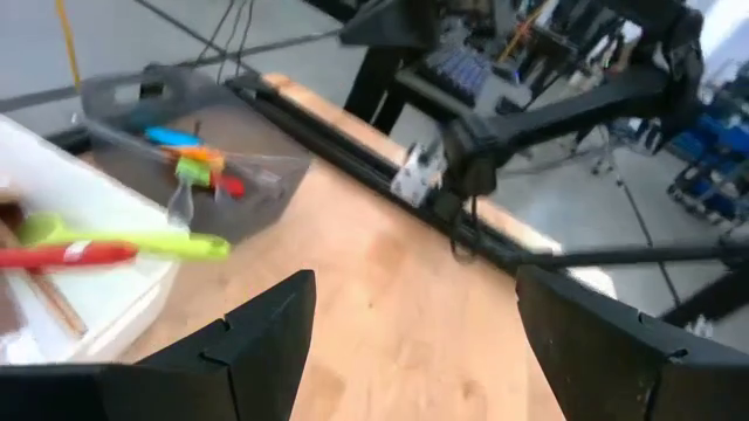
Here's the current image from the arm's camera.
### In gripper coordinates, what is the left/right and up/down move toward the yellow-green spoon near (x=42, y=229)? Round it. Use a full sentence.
To center the yellow-green spoon near (x=42, y=229) on the tool axis, the gripper moves 10 inches left and 2 inches down.

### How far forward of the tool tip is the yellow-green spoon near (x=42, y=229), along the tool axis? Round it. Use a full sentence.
Moving straight along its axis, the tool tip reaches the level of the yellow-green spoon near (x=42, y=229) after 6 inches.

